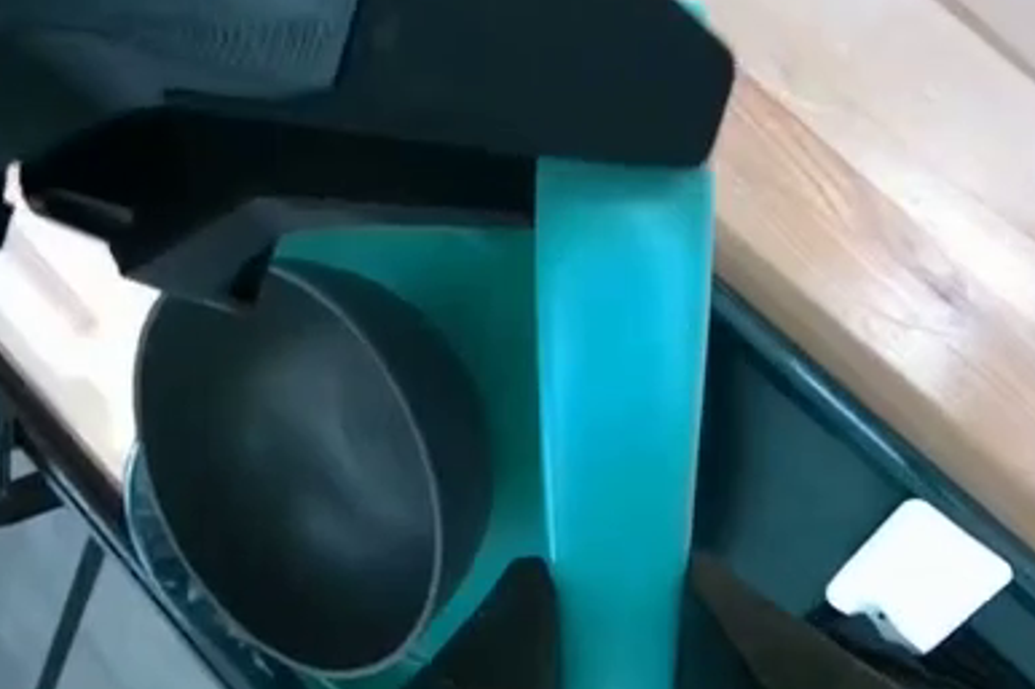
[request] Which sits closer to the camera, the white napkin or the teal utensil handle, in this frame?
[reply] The teal utensil handle
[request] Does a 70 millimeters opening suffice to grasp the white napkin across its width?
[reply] Yes
